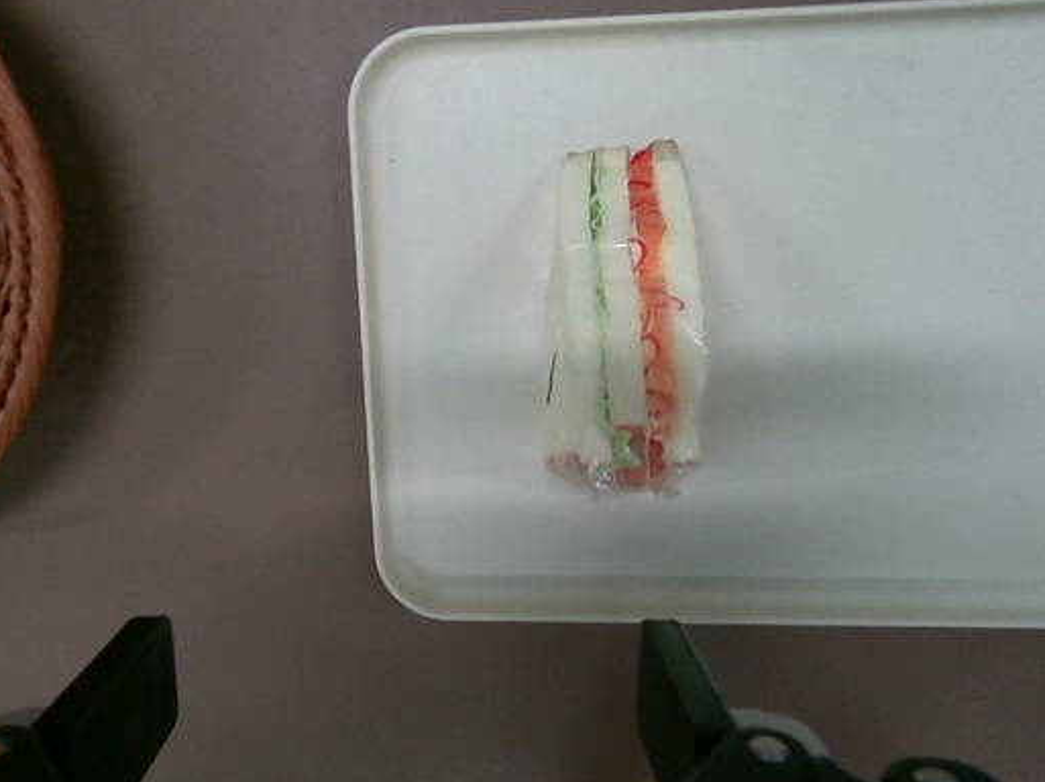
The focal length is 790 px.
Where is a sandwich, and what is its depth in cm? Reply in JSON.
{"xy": [628, 324], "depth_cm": 27.6}
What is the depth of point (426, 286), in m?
0.354
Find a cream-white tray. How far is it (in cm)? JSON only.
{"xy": [915, 284], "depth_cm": 33.3}
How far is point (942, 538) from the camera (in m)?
0.355
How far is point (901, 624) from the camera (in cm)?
35.4
